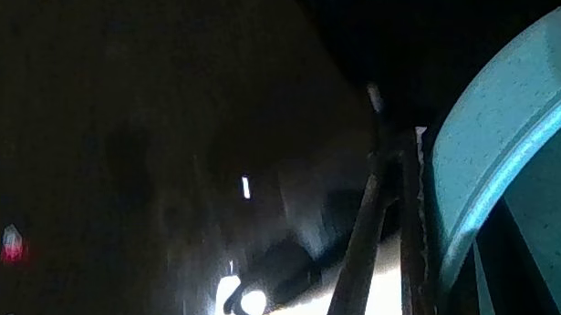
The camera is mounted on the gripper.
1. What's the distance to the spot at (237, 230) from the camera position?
about 21.3 cm
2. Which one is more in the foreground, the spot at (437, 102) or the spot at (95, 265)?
the spot at (437, 102)
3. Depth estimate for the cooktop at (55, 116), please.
about 22.7 cm
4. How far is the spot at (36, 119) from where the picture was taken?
about 22.9 cm
